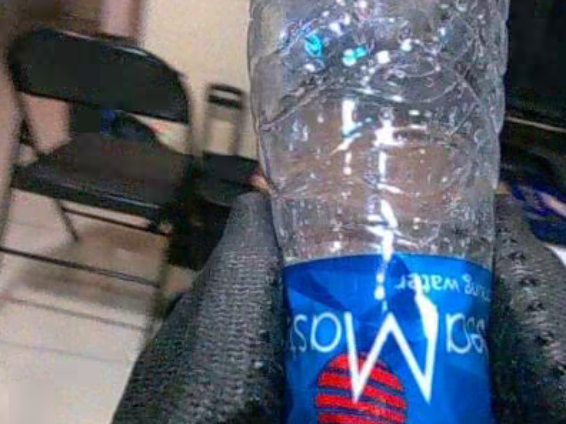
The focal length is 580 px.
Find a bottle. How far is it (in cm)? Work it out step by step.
Position in the image: (378, 7)
Edge pixels: (272, 202), (492, 201)
Size in the image = √((492 − 272)² + (202 − 201)²) = 220 px
True size ≈ 3.1 cm
Distance = focal length × true size ÷ size in the image = 580 × 3.1 ÷ 220 = 8.2 cm
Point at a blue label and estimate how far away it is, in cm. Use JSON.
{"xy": [388, 346], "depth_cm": 6.6}
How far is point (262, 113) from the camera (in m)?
0.092
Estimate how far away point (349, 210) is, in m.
0.075
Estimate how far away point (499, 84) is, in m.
0.094
